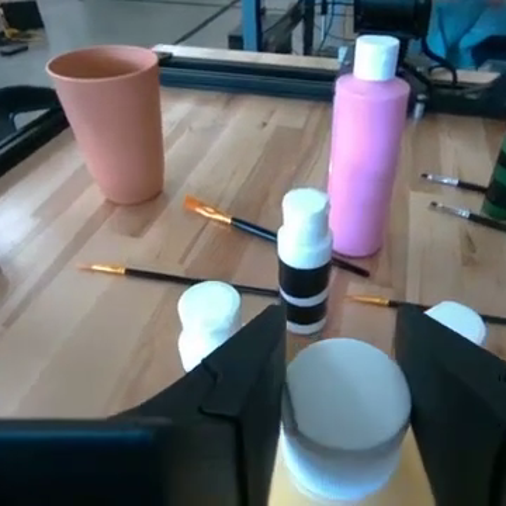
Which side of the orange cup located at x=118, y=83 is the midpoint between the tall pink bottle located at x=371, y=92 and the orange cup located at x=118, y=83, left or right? right
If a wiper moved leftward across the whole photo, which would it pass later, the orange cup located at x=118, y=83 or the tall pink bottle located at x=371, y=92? the orange cup
